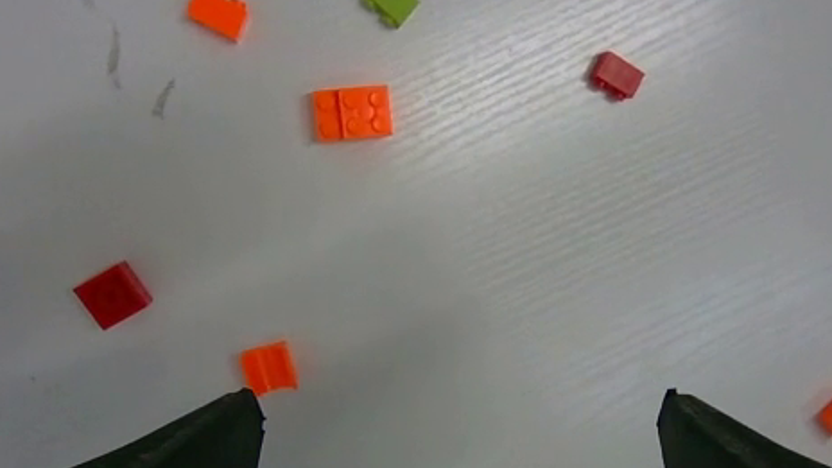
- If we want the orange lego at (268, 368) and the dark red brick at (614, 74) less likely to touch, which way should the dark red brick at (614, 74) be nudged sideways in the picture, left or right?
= right
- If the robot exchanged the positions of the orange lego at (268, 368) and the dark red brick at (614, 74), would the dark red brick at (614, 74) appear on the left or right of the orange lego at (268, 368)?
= left
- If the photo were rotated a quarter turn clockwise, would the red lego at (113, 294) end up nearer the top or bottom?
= top
